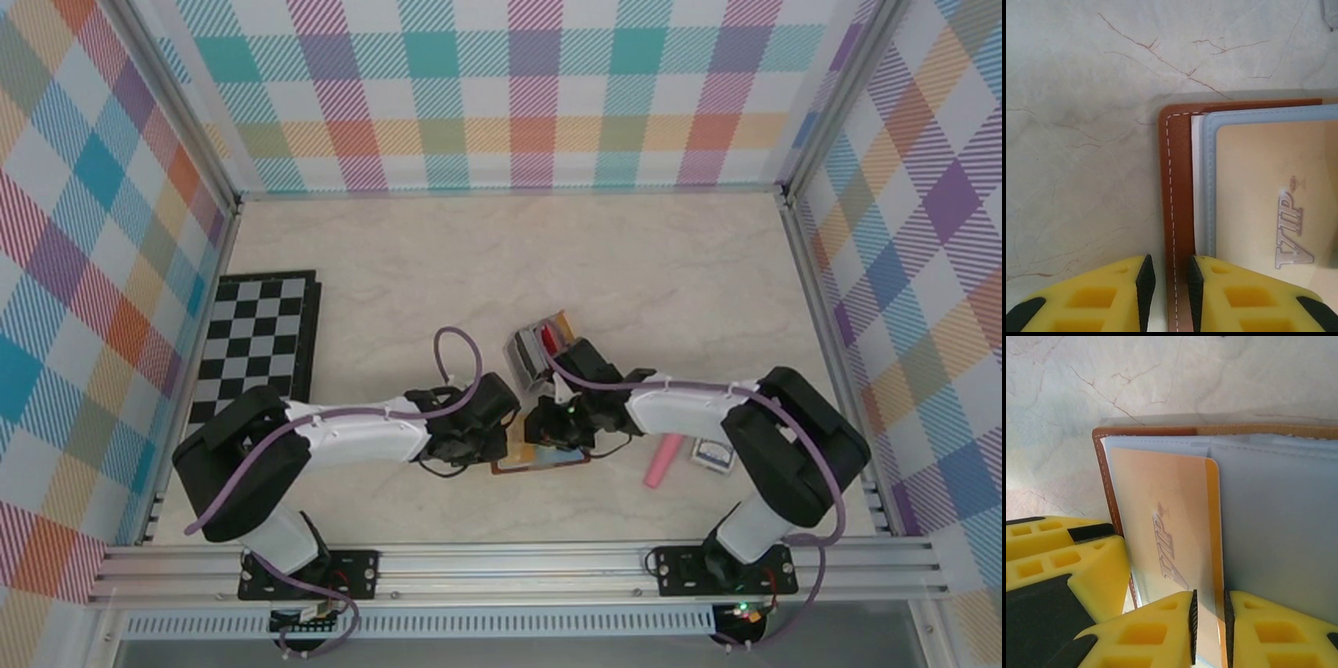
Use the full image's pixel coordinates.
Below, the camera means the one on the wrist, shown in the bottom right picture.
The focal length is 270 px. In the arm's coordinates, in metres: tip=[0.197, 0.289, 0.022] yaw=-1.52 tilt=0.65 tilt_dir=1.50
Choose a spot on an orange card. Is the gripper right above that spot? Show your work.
Orange card: pixel (1164, 515)
Where the gripper would land: (1213, 601)
Gap right in the image ≈ -0.023 m
Gap up in the image ≈ 0.026 m
Image right, in the arm's axes = (cos(yaw), sin(yaw)) = (cos(-1.52), sin(-1.52)) = (0.051, -0.999)
Image up, in the arm's axes = (-sin(yaw), cos(yaw)) = (0.999, 0.051)
Move = gap right × image right + gap up × image up = -0.023 × (0.051, -0.999) + 0.026 × (0.999, 0.051) = (0.025, 0.024) m
Goal = tip + move = (0.197, 0.289) + (0.025, 0.024) = (0.222, 0.313) m
Distance to move = √(0.025² + 0.024²) = 0.035 m
Lined up (within 0.02 m)? 0.035 ≥ 0.02, so no
